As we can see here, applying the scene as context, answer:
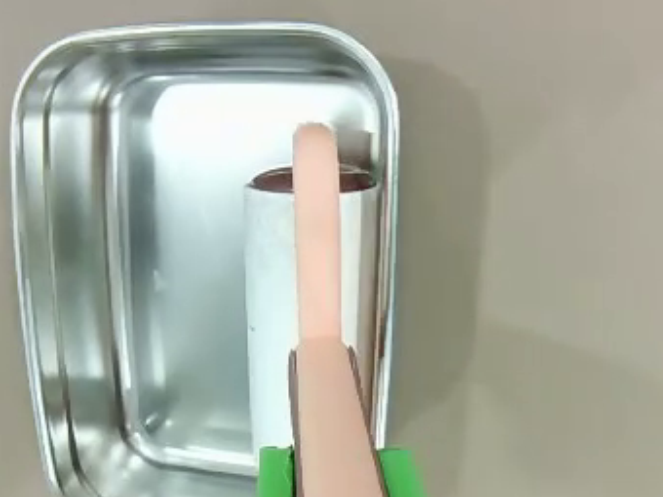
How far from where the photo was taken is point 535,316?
0.26 m

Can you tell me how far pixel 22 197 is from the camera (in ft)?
0.74

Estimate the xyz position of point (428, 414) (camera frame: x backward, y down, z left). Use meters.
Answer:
(-0.273, 0.065, -0.038)

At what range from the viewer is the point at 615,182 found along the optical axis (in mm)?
242

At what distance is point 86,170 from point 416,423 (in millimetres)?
163

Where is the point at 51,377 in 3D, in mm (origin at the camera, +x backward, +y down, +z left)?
(-247, 46, 104)

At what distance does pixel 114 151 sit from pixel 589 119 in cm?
17.9

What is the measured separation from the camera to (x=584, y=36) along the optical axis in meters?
0.23

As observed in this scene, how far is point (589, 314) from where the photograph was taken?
0.25 m

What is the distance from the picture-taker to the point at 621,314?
25.0 cm

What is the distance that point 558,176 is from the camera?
0.25 meters

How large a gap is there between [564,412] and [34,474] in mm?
251

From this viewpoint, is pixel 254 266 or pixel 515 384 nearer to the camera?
pixel 254 266

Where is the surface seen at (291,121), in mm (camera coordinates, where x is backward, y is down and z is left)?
(-259, -47, 15)

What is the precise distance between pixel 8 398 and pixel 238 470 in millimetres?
122

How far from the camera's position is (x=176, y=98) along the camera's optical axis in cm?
26.6

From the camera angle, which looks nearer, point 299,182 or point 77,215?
point 299,182

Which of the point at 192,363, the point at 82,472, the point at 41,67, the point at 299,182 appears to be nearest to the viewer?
the point at 299,182

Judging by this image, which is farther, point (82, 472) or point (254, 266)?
point (82, 472)

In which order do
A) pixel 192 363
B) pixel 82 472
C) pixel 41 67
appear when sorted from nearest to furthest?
pixel 41 67 < pixel 82 472 < pixel 192 363

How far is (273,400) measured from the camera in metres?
0.23

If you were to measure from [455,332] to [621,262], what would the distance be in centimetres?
6.8

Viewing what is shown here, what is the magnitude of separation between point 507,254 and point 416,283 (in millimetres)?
36
